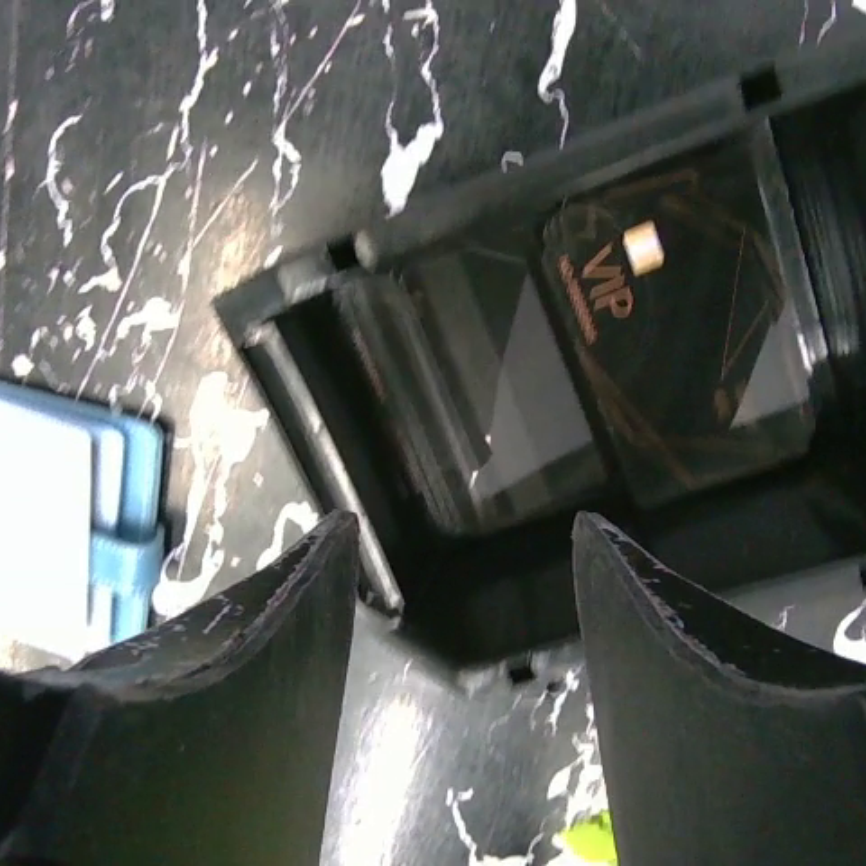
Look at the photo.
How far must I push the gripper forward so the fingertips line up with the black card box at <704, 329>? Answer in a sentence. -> The approach depth from the fingertips to the black card box at <704, 329> is about 9.0 cm.
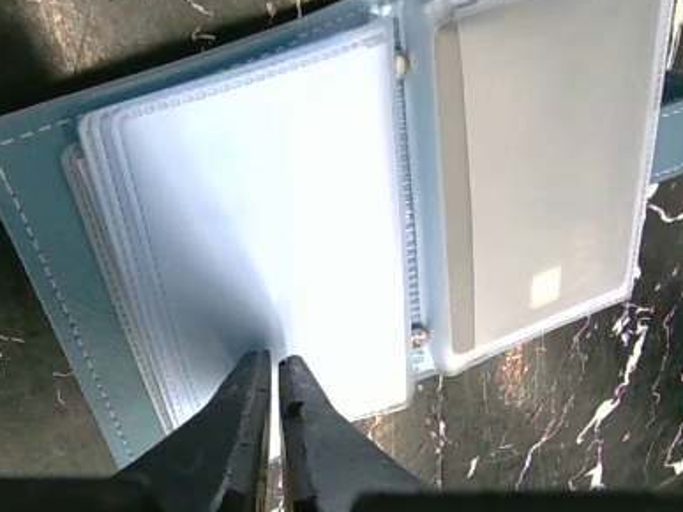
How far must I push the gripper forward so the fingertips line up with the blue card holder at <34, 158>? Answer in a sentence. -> The approach depth from the fingertips to the blue card holder at <34, 158> is about 0.8 cm.
